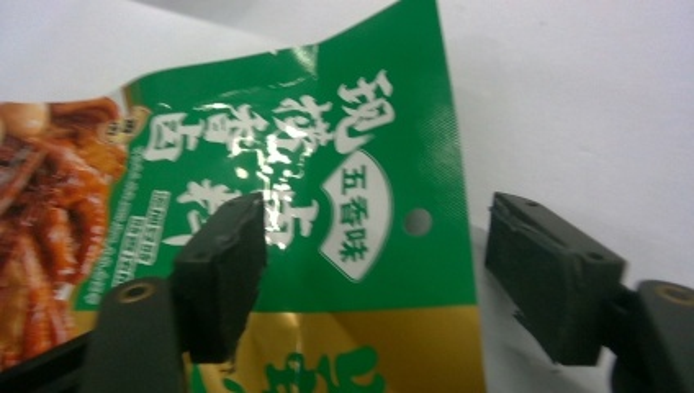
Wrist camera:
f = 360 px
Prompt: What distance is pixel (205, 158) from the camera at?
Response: Close to 0.14 m.

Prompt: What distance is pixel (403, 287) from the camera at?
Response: Close to 0.09 m.

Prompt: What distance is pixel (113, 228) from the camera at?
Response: Close to 0.13 m.

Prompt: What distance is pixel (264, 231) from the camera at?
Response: Close to 0.12 m.

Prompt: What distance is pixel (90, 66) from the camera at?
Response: Close to 0.21 m.

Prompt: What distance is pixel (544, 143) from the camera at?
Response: Close to 0.13 m.

